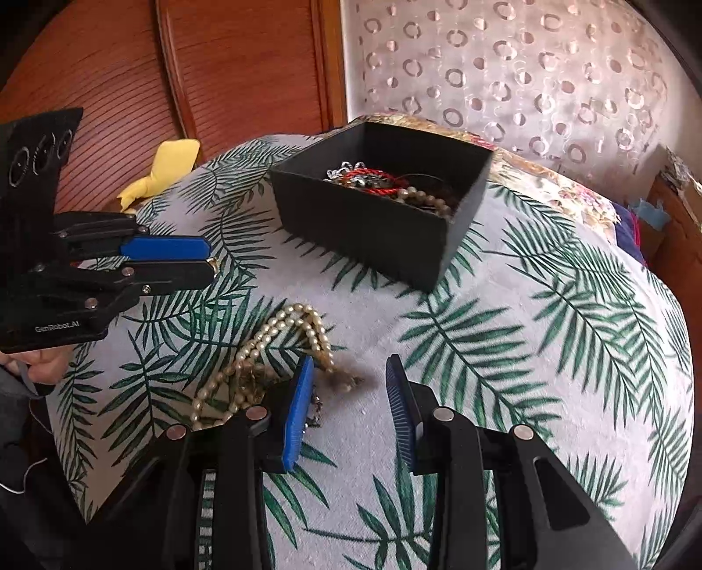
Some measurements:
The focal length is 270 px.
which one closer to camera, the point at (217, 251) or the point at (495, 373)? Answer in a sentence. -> The point at (495, 373) is nearer.
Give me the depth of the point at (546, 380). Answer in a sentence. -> It's 118 millimetres away.
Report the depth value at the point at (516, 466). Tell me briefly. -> Depth: 53 millimetres.
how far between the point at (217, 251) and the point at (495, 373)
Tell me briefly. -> Straight line: 218 millimetres.
